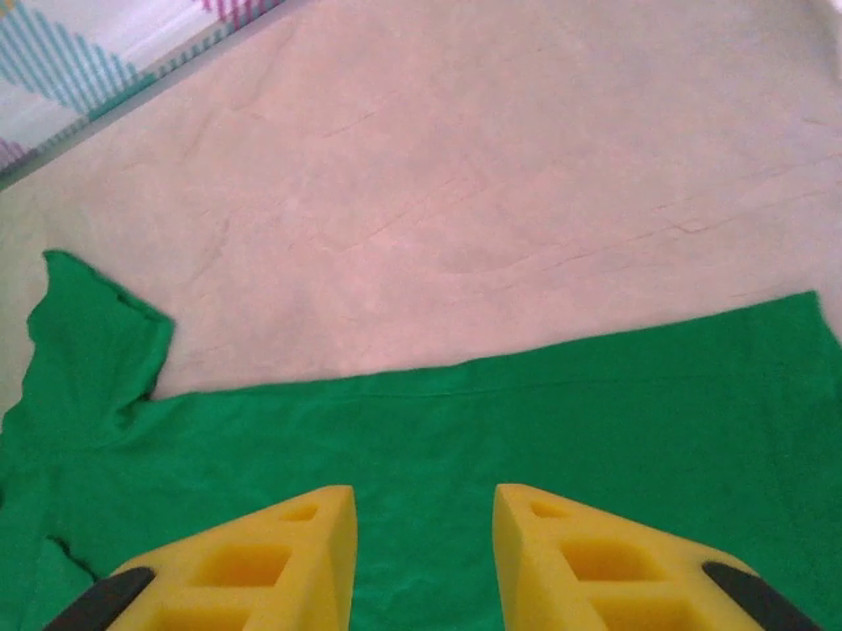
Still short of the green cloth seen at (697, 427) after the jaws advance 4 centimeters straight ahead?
Yep.

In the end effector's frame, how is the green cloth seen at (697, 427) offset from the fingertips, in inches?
The TCP reaches the green cloth seen at (697, 427) after a tool-frame translation of 4 inches right, 2 inches down and 3 inches forward.

